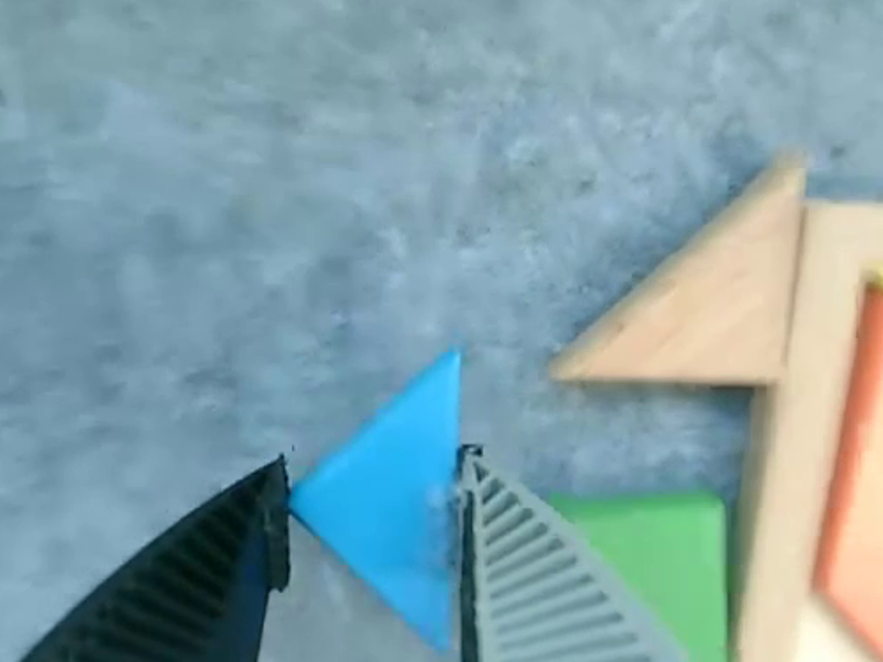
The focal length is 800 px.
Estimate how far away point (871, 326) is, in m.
0.118
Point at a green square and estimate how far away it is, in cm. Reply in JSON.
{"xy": [652, 563], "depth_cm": 13.0}
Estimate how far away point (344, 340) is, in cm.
13.3
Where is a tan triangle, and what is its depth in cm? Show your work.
Position in the image: (714, 303)
Edge pixels: (667, 258), (776, 380)
Apparent span = √((776 - 667)² + (380 - 258)²) = 164 px
Physical span ≈ 2.4 cm
Distance from the camera = focal length × physical span / apparent span = 800 × 2.4 / 164 = 11.7 cm
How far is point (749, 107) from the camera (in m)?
0.120
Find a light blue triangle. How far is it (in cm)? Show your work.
Position in the image: (391, 508)
Edge pixels: (293, 494), (453, 500)
Apparent span = √((453 - 293)² + (500 - 494)²) = 160 px
Physical span ≈ 2.5 cm
Distance from the camera = focal length × physical span / apparent span = 800 × 2.5 / 160 = 12.5 cm
